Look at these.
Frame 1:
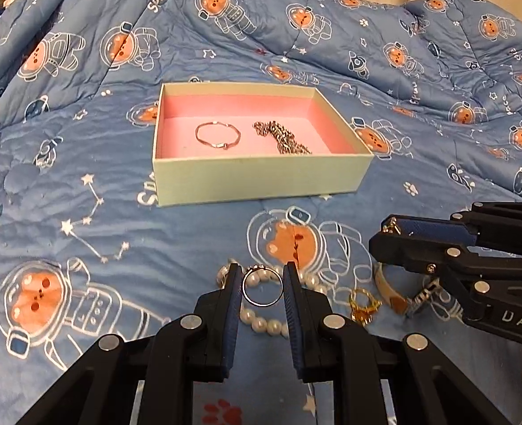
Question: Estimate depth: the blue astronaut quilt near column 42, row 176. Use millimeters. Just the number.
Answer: 209

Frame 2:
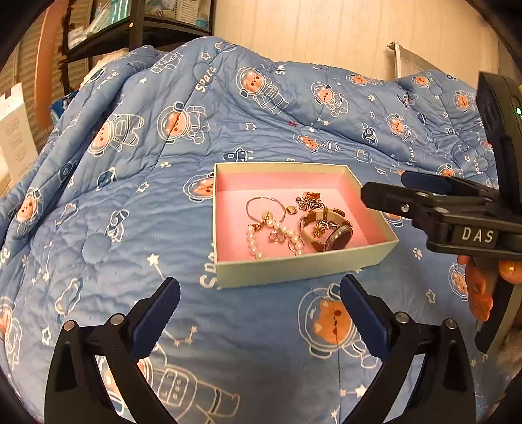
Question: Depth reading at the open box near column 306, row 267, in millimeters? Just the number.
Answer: 179

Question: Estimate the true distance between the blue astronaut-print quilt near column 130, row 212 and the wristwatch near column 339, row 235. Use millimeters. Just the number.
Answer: 269

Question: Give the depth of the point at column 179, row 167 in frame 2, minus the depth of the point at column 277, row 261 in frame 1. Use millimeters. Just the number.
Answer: 117

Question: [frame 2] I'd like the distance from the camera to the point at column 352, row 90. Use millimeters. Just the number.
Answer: 432

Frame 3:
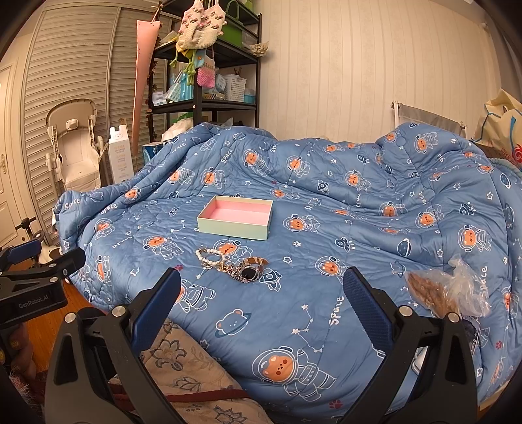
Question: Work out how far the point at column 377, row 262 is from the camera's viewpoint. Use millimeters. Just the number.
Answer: 443

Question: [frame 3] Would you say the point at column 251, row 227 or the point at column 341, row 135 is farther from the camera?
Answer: point at column 341, row 135

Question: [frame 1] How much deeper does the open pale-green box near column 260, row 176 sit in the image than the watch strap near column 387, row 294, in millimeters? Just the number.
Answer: 38

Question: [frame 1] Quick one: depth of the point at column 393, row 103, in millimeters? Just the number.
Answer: 521

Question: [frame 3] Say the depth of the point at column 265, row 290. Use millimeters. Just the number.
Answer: 374

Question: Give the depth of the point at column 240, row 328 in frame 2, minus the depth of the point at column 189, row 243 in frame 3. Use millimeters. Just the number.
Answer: -349

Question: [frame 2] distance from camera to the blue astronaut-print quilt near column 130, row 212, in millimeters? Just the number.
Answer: 236

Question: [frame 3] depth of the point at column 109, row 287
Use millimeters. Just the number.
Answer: 391

